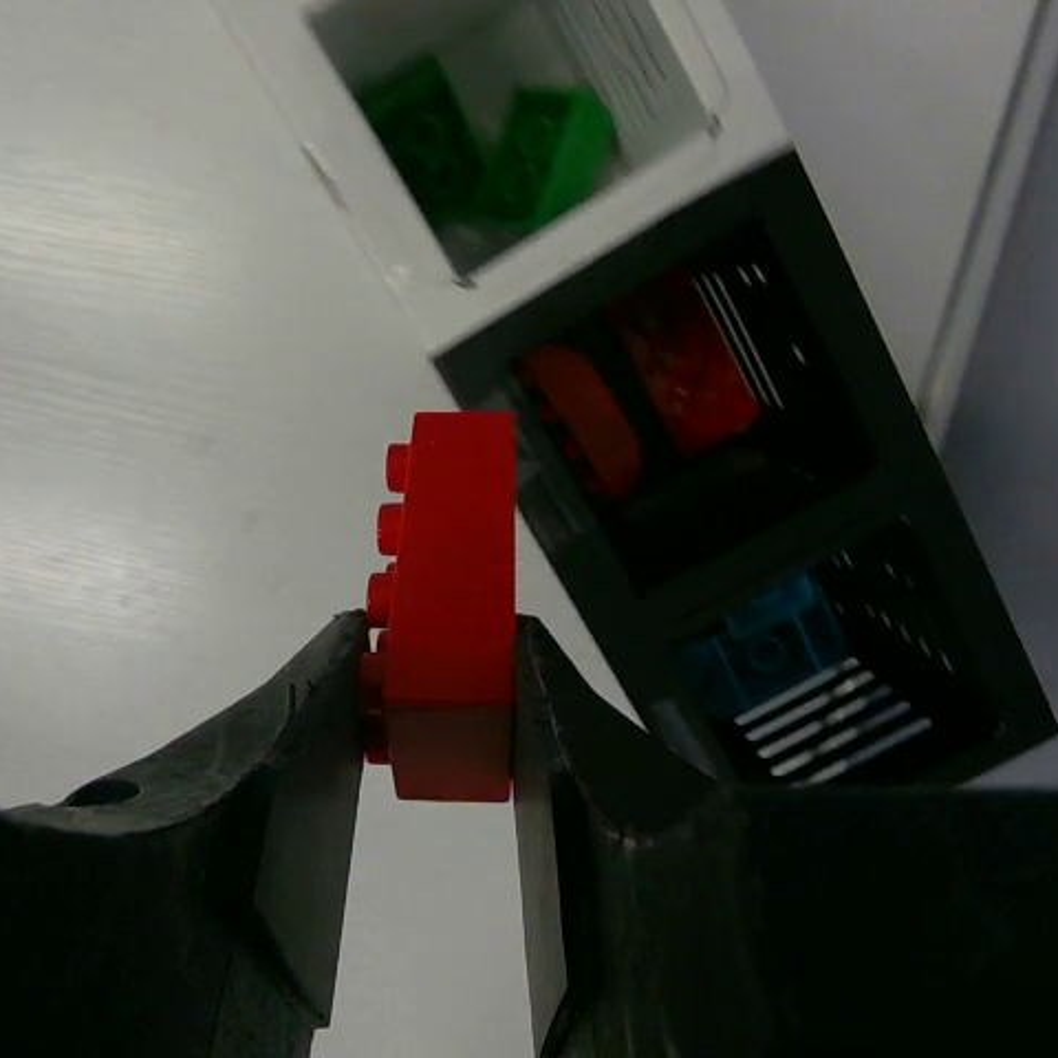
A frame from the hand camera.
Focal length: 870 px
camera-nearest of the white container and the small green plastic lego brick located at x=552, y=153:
the white container
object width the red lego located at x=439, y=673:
0.024 metres
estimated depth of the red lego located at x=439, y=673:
0.132 metres
